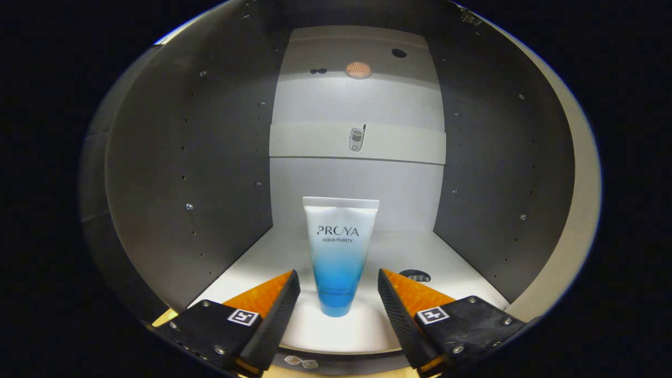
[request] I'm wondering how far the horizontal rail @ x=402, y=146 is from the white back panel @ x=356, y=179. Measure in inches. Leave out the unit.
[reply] 4.3
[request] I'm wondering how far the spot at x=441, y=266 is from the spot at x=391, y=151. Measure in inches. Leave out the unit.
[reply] 9.0
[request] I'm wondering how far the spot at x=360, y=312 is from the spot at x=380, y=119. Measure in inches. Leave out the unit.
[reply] 12.8
